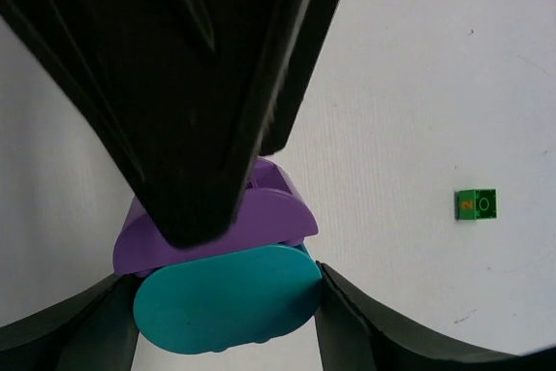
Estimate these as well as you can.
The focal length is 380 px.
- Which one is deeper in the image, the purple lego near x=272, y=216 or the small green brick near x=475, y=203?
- the small green brick
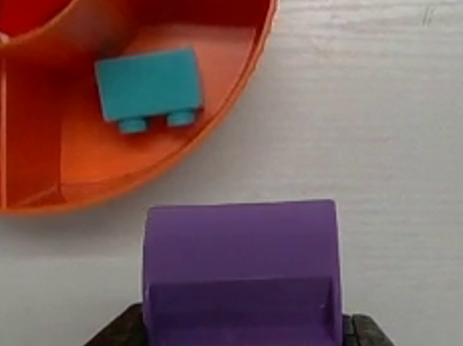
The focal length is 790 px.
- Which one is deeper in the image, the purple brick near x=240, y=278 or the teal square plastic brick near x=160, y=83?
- the teal square plastic brick
